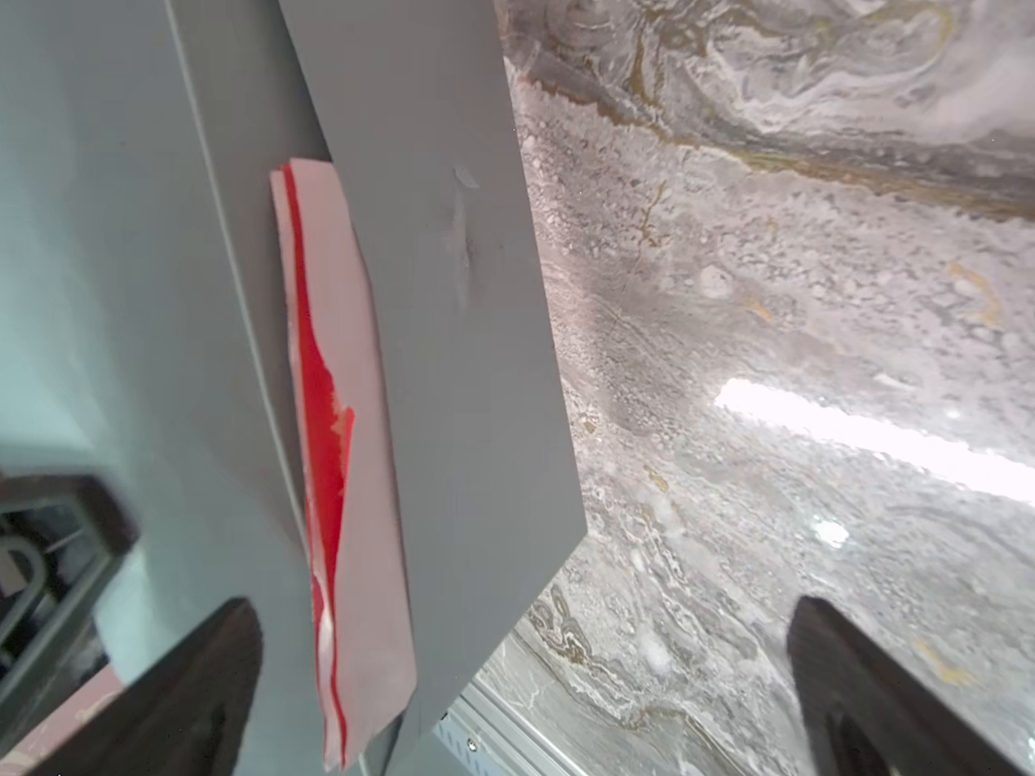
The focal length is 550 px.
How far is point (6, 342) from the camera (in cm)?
9.5
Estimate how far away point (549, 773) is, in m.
0.366
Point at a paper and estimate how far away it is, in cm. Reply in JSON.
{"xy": [368, 575], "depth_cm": 11.7}
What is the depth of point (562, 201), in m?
0.202
